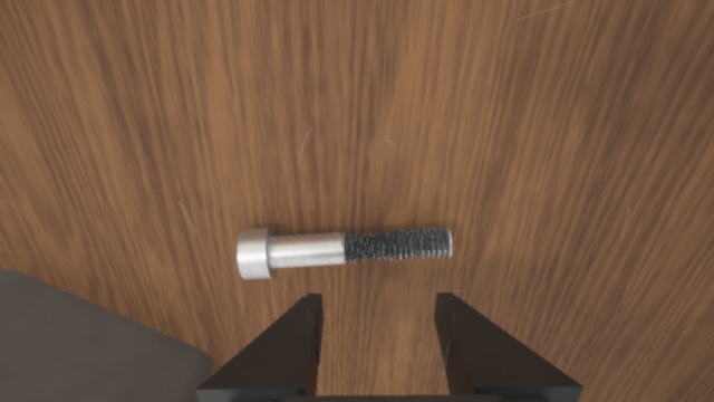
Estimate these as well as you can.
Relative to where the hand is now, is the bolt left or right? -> Left.
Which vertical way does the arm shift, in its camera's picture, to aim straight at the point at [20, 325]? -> Down.
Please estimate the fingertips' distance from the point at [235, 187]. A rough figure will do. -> 9 cm.
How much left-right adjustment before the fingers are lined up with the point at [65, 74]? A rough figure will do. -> Left by 12 cm.
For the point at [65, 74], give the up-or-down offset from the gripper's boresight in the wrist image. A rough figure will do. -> Up by 8 cm.
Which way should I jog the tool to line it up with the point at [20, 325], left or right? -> Left.
